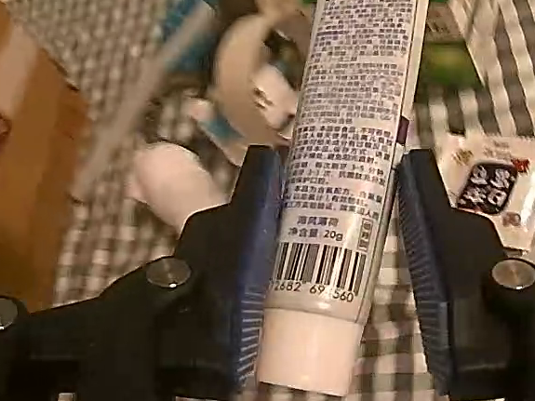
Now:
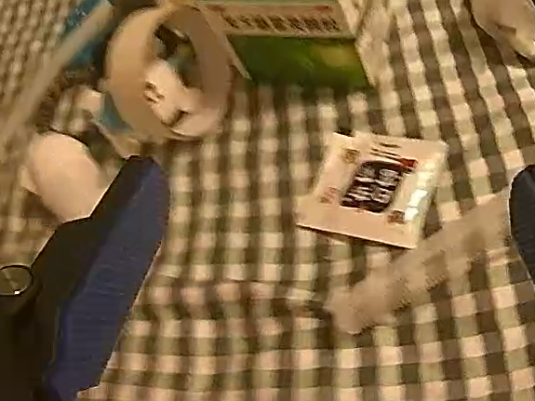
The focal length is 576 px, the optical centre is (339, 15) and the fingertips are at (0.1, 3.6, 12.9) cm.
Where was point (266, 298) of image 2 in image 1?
[384, 302]
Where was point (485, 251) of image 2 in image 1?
out of view
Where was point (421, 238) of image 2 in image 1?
out of view
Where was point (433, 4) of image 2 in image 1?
out of view
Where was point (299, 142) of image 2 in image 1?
[412, 144]
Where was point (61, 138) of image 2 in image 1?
[169, 146]
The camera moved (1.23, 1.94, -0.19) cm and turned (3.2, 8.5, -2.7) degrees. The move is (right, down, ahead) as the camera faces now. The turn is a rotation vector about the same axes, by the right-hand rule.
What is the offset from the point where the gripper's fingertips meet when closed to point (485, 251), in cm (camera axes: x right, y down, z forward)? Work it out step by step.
In image 1: out of view, so can't triangulate
Depth by eye ≈ 23.0 cm
Right of the camera ≈ 6.4 cm
Down from the camera ≈ 10.3 cm
From the fingertips = (right, down, depth) − fingertips = (6.4, 10.3, 23.0) − (0.1, 3.6, 12.9) = (6.3, 6.7, 10.1) cm
Would closing now pinch that exact spot? no
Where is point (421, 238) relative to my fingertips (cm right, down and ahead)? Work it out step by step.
In image 1: out of view, so can't triangulate
Depth by eye ≈ 25.1 cm
Right of the camera ≈ 3.8 cm
Down from the camera ≈ 10.3 cm
From the fingertips = (right, down, depth) − fingertips = (3.8, 10.3, 25.1) − (0.1, 3.6, 12.9) = (3.7, 6.7, 12.2) cm
Would closing now pinch that exact spot? no
